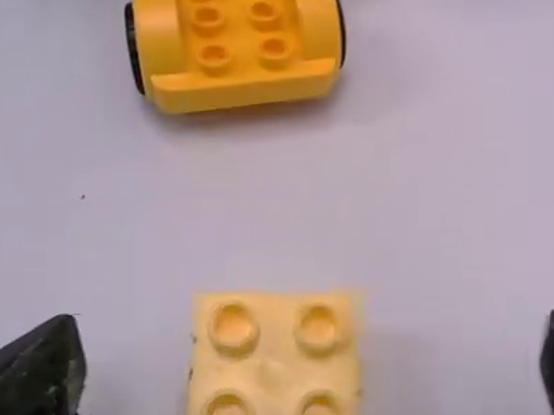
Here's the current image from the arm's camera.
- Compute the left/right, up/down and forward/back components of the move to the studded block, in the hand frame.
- 0.7 centimeters left; 0.8 centimeters down; 0.1 centimeters back.
